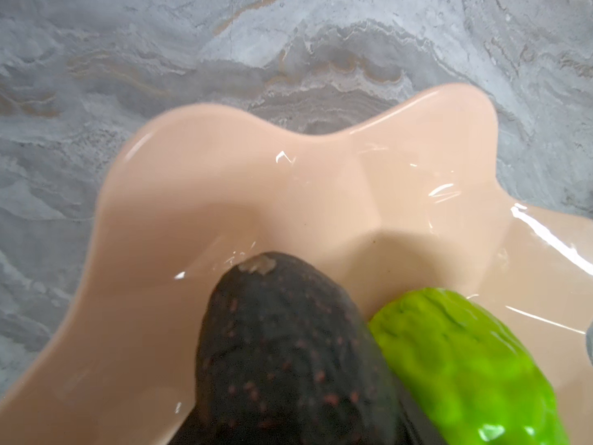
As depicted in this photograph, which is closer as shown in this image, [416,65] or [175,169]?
[175,169]

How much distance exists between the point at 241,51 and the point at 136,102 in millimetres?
55

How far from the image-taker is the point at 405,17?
0.178m

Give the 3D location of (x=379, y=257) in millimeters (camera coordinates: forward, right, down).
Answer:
(133, 41, 16)

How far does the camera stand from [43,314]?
0.106 metres

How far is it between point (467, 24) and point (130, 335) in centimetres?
26.3

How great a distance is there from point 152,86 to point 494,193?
156 mm

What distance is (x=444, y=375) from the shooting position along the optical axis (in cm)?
8.3

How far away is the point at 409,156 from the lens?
0.103 metres

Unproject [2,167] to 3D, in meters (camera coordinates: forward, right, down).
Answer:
(0.106, -0.109, -0.019)

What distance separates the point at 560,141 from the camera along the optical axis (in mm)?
224

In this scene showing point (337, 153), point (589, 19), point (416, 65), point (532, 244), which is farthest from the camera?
point (589, 19)

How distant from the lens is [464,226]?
126 millimetres

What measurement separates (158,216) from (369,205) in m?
0.081

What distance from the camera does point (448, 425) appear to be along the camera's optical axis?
76mm

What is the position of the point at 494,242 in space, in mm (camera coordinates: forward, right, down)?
(128, 95, 9)

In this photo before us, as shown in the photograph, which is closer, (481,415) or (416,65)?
(481,415)

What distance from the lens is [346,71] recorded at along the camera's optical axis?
0.160 m

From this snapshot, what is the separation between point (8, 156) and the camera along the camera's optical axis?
107 mm

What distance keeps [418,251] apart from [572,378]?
3.87 inches

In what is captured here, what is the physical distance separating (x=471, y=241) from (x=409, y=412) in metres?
0.088

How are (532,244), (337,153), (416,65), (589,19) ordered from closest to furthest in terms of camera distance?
(337,153), (532,244), (416,65), (589,19)

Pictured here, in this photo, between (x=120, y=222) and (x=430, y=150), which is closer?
(x=120, y=222)
